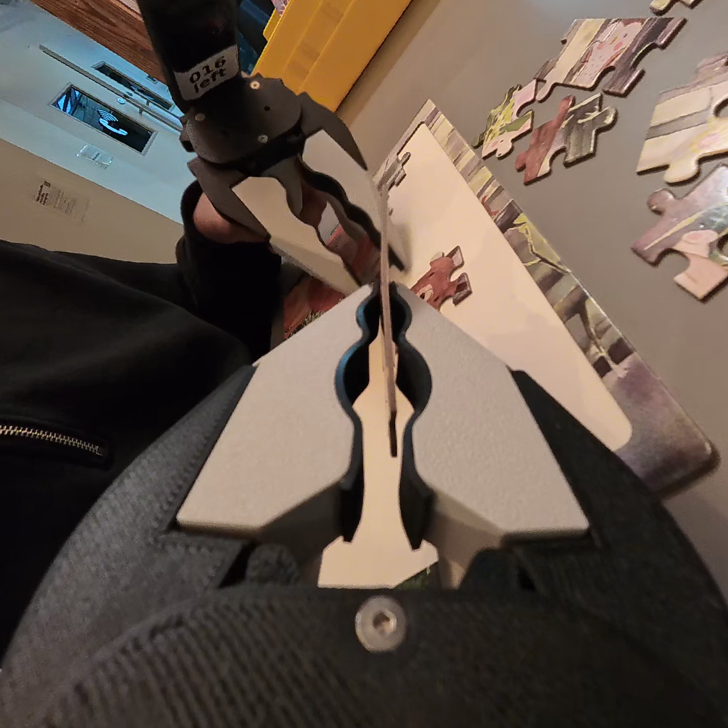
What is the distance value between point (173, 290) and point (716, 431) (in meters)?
0.408

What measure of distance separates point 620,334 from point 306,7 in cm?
47.4

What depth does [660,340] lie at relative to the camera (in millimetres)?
122

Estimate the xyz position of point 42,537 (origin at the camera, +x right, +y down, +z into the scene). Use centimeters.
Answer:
(-16.4, 8.6, 24.3)

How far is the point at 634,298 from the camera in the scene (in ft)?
0.433

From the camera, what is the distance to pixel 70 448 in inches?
10.40

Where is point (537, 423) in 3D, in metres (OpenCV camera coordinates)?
(0.033, 0.010, 0.081)

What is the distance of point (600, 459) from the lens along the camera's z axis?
0.244 ft

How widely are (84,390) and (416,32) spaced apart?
1.336 feet

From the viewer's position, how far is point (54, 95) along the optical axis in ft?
13.015

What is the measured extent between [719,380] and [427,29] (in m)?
0.388

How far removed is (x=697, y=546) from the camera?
0.103 m

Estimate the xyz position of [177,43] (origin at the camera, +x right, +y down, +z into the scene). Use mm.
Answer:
(-92, -160, 204)

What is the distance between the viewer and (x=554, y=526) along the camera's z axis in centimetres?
6.6

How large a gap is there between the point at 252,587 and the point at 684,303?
13.1 cm

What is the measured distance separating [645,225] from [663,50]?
77mm

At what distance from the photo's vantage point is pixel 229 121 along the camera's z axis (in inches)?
10.01

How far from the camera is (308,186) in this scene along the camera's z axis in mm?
290
